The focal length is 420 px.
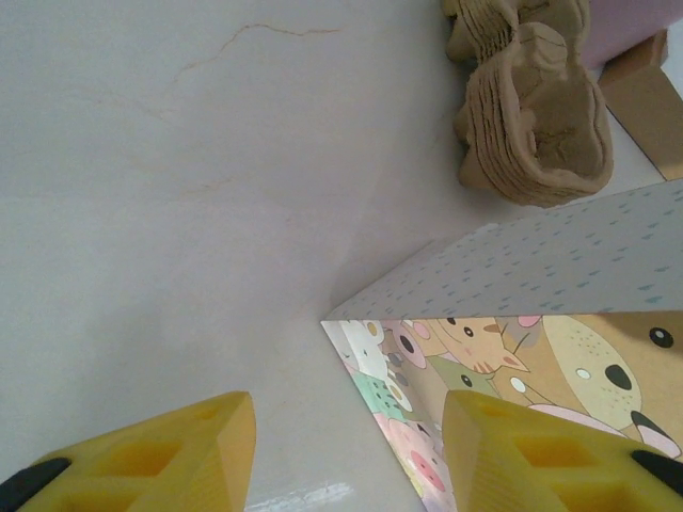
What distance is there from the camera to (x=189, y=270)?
23.1cm

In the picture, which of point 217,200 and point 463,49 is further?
point 463,49

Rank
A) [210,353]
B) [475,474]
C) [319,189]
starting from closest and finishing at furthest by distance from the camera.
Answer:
1. [475,474]
2. [210,353]
3. [319,189]

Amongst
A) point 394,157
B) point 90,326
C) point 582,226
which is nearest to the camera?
point 582,226

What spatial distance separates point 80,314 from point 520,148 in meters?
0.261

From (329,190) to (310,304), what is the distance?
3.00 inches

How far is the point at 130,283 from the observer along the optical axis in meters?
0.217

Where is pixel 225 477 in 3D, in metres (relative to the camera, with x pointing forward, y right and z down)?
(0.073, -0.021, 0.039)

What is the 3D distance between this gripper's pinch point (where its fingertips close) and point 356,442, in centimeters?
18.5

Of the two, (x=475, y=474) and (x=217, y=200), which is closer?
(x=475, y=474)

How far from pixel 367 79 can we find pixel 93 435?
0.277 m

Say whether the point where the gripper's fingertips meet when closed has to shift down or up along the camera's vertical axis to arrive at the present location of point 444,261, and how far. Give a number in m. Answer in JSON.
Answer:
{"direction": "up", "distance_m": 0.031}

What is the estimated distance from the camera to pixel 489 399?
84 millimetres

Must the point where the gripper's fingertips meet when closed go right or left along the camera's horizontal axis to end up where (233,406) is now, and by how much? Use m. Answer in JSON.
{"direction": "left", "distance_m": 0.023}

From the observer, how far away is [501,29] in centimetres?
28.2

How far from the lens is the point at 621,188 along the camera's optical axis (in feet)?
1.409

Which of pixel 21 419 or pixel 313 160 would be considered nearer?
pixel 21 419

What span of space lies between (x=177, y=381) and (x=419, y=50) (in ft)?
0.971

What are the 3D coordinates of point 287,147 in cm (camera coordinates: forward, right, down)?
(26.9, -3.5, -6.9)

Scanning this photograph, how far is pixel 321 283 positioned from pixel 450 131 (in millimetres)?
168

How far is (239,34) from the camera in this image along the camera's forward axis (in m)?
0.266

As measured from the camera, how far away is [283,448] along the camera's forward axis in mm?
239

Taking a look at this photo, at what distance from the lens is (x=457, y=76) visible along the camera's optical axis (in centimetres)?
34.7

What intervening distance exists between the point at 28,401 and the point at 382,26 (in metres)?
0.326

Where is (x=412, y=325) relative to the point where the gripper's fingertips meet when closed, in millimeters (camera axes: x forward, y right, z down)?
(90, 29, -4)

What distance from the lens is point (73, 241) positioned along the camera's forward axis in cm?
20.9

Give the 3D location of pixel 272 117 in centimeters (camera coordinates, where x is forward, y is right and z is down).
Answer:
(26.7, -4.4, -8.8)
